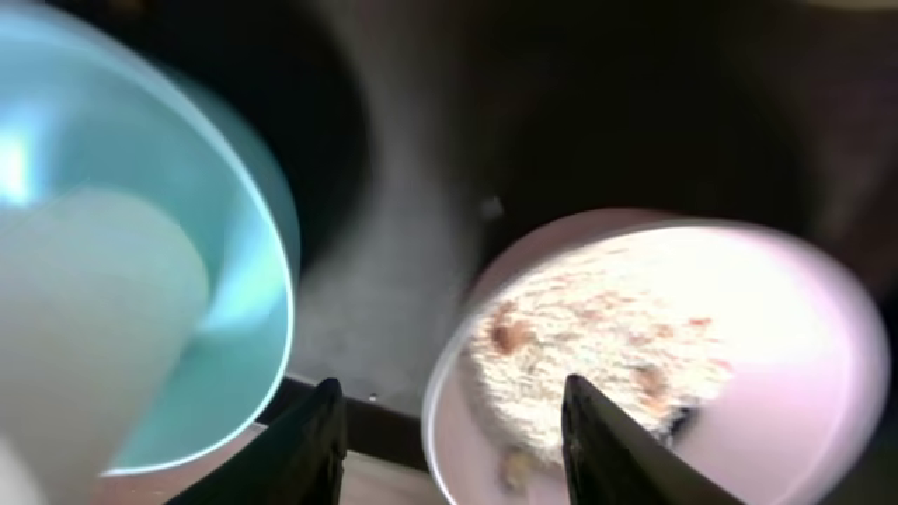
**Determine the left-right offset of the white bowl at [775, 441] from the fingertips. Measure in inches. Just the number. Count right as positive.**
+4.1

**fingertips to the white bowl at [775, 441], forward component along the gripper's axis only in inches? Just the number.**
1.3

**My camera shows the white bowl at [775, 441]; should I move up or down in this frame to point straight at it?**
down

